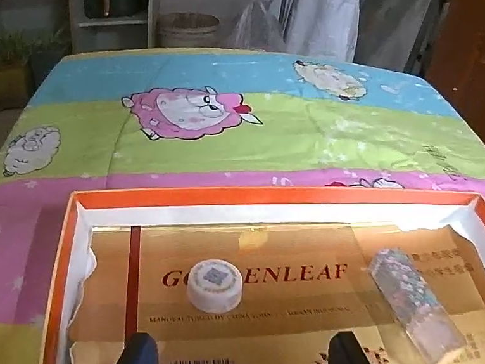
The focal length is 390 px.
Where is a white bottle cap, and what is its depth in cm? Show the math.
Position in the image: (214, 283)
Edges: (185, 286), (242, 286)
Size in the image = 242 − 185 = 57 px
Actual size ≈ 3.1 cm
Distance from the camera = focal length × actual size / size in the image = 390 × 3.1 / 57 = 21.2 cm
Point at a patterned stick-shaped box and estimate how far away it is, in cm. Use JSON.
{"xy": [415, 310], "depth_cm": 20.3}
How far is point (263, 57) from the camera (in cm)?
47.3
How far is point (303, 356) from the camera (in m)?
0.20
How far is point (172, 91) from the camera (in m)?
0.39
